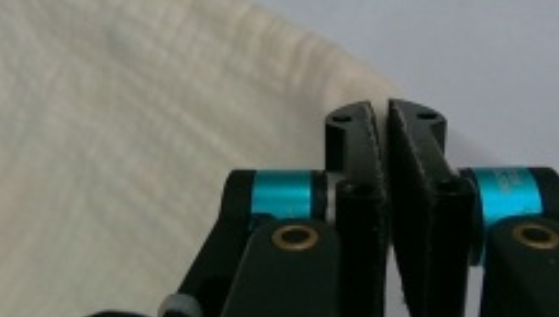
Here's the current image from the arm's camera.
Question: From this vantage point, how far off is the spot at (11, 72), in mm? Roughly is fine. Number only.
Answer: 234

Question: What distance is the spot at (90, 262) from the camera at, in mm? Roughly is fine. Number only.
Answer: 185

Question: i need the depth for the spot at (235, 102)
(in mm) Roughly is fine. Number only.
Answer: 182

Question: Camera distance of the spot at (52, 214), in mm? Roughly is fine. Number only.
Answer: 199

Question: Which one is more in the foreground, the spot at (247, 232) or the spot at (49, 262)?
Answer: spot at (247, 232)

